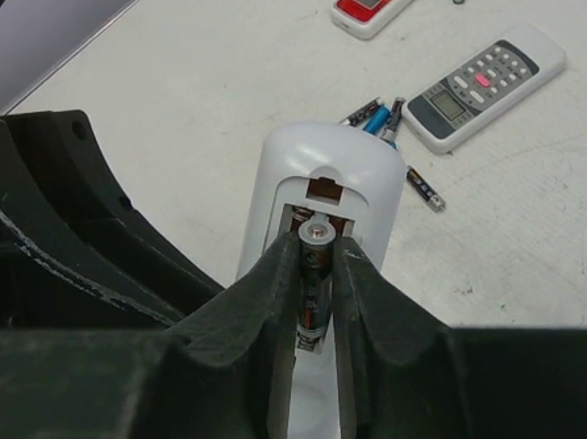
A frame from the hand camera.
Is the pixel column number of the grey remote at (x=486, y=87) higher than that of the image's centre column?
A: no
B: yes
B
If this photo were printed as a transparency, would the grey remote at (x=486, y=87) appear on the left or right when viewed face-up?
A: right
B: left
A
